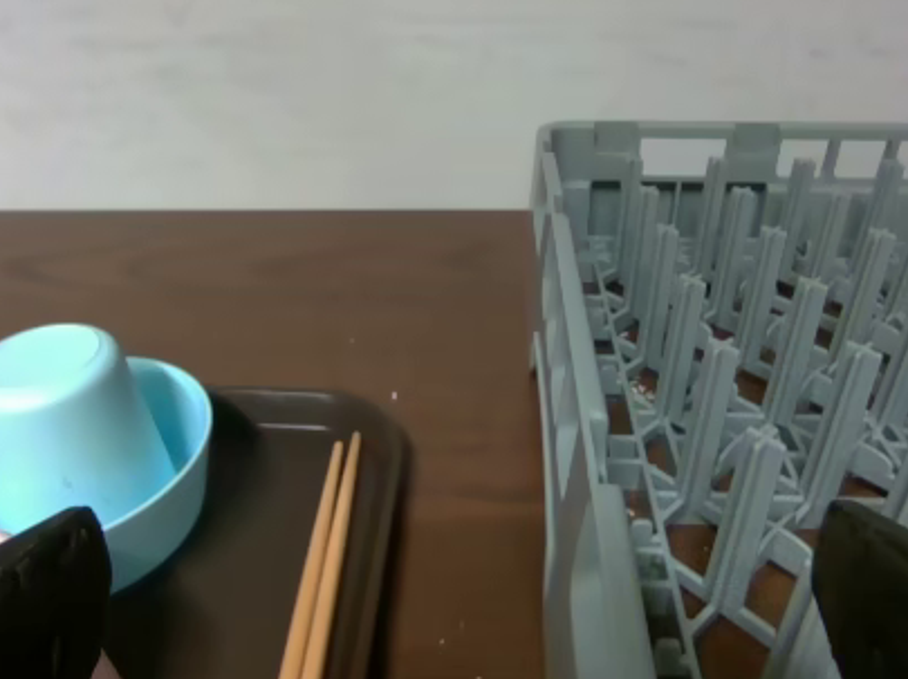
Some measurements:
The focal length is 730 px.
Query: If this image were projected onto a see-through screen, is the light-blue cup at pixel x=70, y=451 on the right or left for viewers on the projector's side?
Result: left
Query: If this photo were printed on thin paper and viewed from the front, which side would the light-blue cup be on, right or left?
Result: left
